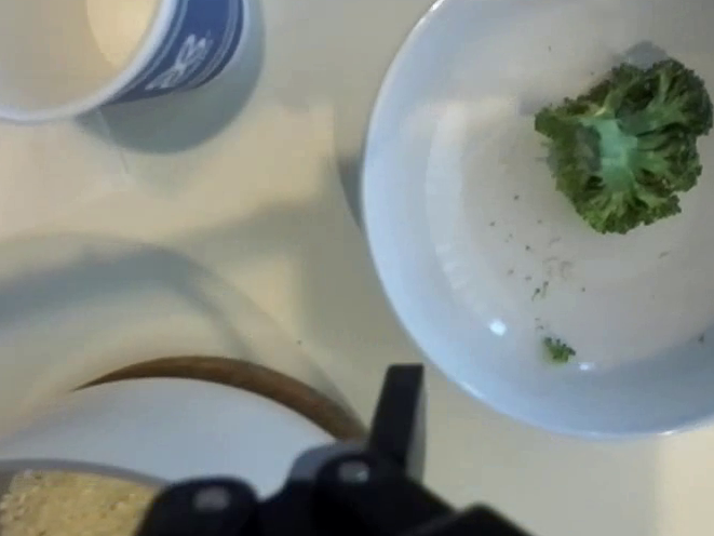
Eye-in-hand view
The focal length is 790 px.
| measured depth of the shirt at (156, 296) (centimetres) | Not found. |
